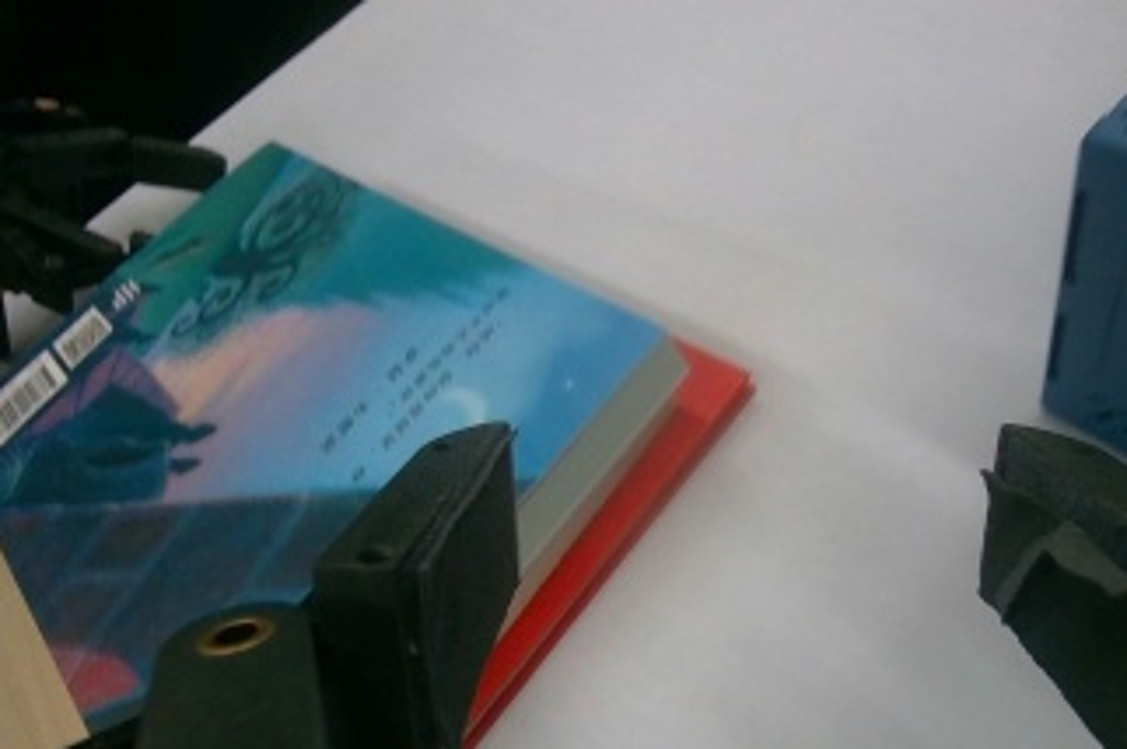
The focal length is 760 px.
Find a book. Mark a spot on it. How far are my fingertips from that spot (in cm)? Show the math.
Where the fingertips would meet: at (741, 465), depth: about 11.2 cm
Book: at (313, 330), depth: about 24.2 cm
Ahead = object depth - fingertip depth = 24.2 - 11.2 = 13.0 cm
Right of the fingertips: about -12.6 cm
Down from the fingertips: about -3.5 cm
Total distance = sqrt(ahead^2 + right^2 + down^2) = sqrt(13.0^2 + (-12.6)^2 + (-3.5)^2) = 18.4 cm
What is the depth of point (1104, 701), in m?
0.077
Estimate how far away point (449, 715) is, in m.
0.073
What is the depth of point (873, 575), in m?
0.193
